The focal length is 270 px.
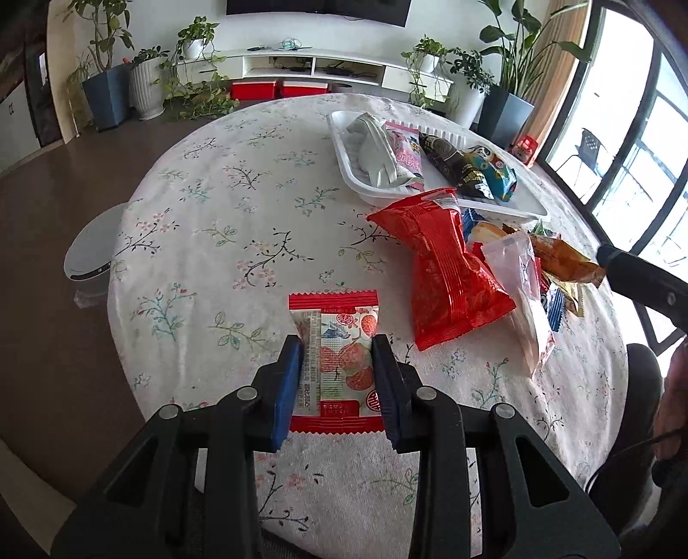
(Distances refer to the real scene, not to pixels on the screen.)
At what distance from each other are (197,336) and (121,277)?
94 mm

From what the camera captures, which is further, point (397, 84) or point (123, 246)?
point (397, 84)

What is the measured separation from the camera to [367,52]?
5.030 ft

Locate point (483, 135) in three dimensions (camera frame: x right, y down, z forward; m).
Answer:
(1.290, -1.224, 1.827)

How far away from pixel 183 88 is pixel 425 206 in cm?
210.2

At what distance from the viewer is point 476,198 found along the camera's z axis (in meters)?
0.28

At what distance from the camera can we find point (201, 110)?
1.39 metres

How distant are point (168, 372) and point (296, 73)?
2053 millimetres

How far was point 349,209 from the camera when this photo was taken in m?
0.24

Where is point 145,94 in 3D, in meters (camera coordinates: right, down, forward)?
(-1.397, -1.337, 1.228)

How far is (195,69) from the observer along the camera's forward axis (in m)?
1.24

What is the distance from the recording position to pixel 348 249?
208mm

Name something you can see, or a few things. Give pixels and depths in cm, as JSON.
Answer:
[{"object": "round counter", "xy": [224, 207], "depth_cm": 22.0}, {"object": "small red-edged candy packet", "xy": [333, 336], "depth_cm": 11.8}, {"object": "big red bag", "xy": [447, 267], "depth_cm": 15.8}]

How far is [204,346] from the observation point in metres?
0.14

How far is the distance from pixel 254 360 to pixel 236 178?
0.19 metres

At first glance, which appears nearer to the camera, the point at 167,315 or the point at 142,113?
the point at 167,315

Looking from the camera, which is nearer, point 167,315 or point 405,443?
point 405,443

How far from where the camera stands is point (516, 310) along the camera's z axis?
6.48 inches
